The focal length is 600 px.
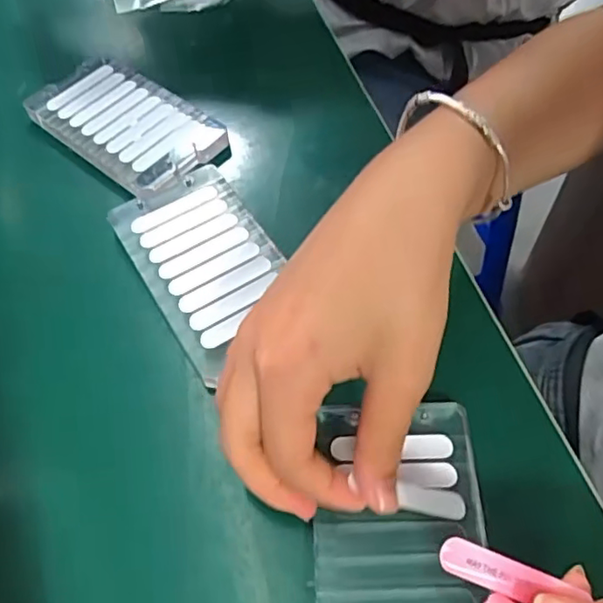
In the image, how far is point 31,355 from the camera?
30.5 cm

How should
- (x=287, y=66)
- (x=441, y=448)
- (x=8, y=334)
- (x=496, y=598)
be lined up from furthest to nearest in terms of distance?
(x=287, y=66)
(x=8, y=334)
(x=441, y=448)
(x=496, y=598)

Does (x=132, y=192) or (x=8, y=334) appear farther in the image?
(x=132, y=192)

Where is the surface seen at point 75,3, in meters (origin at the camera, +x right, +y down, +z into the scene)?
(-0.180, -0.238, 0.475)

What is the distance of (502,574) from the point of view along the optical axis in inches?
7.02

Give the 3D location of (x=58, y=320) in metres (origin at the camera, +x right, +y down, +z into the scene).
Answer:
(-0.127, 0.010, 0.313)

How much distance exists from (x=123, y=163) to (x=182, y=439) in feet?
0.558

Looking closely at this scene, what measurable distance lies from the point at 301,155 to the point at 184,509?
213 millimetres

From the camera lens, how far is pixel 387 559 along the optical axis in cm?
23.4

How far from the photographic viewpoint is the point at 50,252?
333 mm

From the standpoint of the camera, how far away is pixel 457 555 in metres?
0.177

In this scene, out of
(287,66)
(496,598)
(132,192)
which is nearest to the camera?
(496,598)

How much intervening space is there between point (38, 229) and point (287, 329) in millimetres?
211

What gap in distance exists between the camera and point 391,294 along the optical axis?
0.202 meters

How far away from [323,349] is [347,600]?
0.339 ft

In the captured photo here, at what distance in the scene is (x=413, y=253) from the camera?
0.205m

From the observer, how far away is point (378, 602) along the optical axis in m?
0.226

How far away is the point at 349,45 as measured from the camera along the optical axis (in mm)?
646

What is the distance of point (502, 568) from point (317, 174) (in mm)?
243

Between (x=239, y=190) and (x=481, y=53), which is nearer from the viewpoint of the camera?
(x=239, y=190)

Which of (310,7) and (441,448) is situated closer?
(441,448)

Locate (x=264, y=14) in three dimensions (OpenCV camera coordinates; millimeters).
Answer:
(-27, -206, 429)

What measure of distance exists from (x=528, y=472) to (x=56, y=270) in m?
0.260
